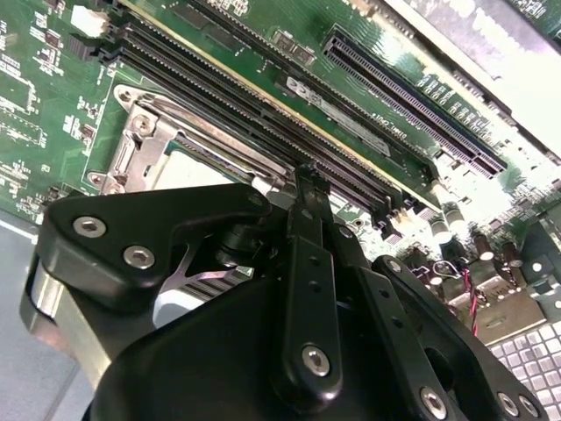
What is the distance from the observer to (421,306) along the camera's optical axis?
10.4 centimetres

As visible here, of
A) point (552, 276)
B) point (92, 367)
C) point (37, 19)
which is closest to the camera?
point (92, 367)

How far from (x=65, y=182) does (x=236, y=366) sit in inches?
6.68

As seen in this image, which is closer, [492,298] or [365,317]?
[365,317]

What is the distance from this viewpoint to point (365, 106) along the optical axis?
0.465ft

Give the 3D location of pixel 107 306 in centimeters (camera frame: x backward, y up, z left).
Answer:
(-7.1, -2.0, 3.5)

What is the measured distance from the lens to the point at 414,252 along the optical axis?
189 millimetres

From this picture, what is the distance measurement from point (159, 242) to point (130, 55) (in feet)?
0.297

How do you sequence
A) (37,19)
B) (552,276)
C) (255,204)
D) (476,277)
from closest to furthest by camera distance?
(255,204) < (37,19) < (552,276) < (476,277)

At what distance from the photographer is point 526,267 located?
0.178 m

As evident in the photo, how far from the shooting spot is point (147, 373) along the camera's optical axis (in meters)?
0.056

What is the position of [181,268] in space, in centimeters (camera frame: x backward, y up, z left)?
(-9.9, -1.7, 2.8)

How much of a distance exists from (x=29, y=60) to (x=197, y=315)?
0.142m

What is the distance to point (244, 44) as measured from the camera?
122 millimetres

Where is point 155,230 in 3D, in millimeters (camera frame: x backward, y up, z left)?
(-82, -5, 29)

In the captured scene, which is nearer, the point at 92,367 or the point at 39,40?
the point at 92,367

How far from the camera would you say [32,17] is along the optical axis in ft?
0.439

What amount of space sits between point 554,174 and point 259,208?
0.134 m

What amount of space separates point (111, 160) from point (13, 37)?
0.202ft

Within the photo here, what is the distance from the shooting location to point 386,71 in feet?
0.407

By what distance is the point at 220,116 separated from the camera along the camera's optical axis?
0.483 ft

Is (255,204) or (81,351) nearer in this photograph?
(81,351)

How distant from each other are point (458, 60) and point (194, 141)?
11.7 centimetres
